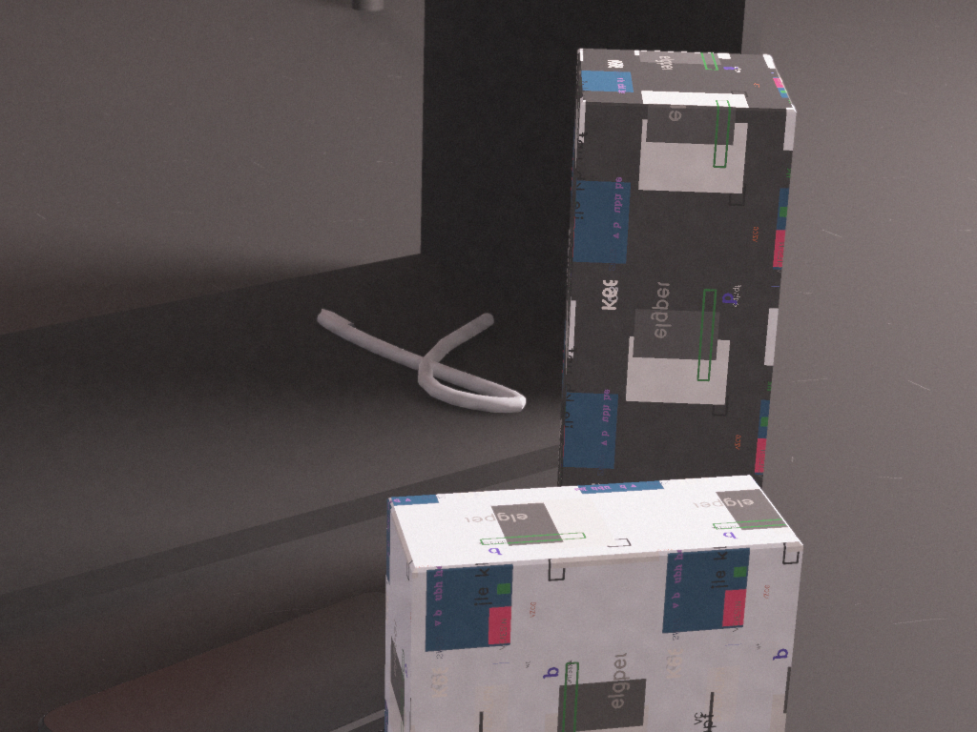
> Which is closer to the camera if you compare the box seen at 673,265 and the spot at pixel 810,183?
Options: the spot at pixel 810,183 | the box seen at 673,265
the box seen at 673,265
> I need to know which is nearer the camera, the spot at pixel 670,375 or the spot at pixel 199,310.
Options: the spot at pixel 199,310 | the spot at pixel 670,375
the spot at pixel 670,375
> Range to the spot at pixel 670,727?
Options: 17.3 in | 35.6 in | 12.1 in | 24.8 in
17.3 in
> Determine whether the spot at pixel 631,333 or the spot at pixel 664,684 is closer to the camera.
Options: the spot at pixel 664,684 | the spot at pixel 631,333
the spot at pixel 664,684
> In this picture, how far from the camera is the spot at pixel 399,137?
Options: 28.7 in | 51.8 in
51.8 in
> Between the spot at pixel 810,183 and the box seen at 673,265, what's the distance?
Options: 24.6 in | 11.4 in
24.6 in
